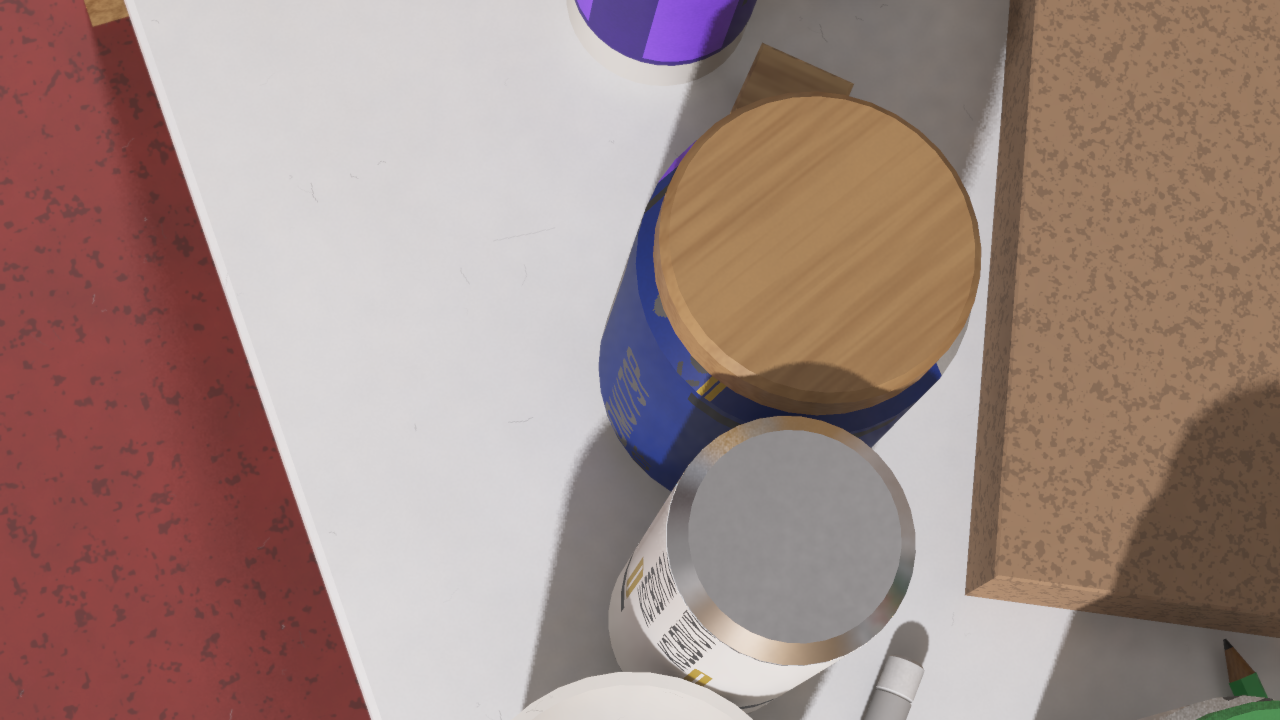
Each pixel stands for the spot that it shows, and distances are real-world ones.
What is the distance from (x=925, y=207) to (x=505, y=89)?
0.546ft

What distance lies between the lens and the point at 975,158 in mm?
614

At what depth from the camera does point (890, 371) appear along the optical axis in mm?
468

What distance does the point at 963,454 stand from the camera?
0.590 m

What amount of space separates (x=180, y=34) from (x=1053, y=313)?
25.4 cm

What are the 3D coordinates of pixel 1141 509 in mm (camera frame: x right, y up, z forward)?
(132, -39, 559)

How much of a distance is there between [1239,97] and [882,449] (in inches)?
5.53

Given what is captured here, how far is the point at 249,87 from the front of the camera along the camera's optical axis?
23.42 inches

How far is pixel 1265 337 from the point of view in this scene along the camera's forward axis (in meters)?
0.576

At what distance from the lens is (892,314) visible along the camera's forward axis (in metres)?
0.472

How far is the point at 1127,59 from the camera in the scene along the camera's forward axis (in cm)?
59.3

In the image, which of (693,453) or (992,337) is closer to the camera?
(693,453)

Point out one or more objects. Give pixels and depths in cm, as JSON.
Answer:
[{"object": "jar", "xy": [789, 280], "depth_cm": 47.1}]

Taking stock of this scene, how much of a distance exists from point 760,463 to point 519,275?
6.41 inches

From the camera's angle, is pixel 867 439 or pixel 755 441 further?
pixel 867 439

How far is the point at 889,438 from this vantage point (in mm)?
589

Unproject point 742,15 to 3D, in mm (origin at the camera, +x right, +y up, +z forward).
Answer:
(28, 94, 581)

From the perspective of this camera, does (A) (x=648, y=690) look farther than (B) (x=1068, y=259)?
No
